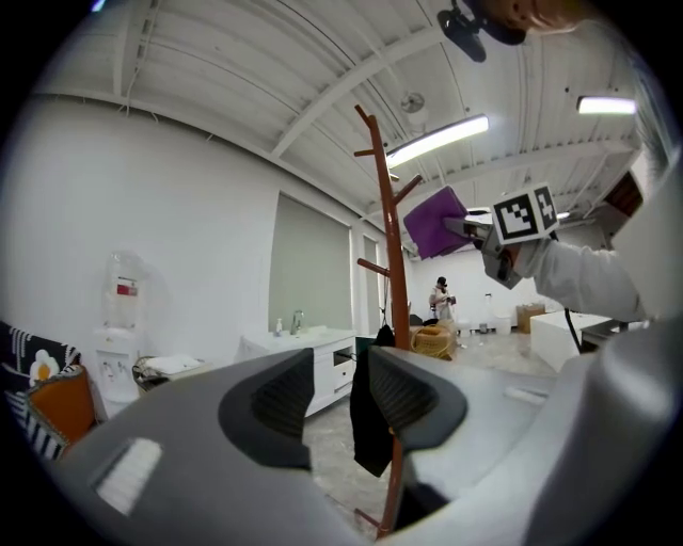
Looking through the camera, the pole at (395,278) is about 32 cm away.
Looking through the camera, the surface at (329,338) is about 131 cm away.
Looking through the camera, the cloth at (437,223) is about 29 cm away.
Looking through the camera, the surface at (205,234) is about 108 cm away.
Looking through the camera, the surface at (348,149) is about 163 cm away.
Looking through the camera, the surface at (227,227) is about 123 cm away.
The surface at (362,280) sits 266 cm from the camera.
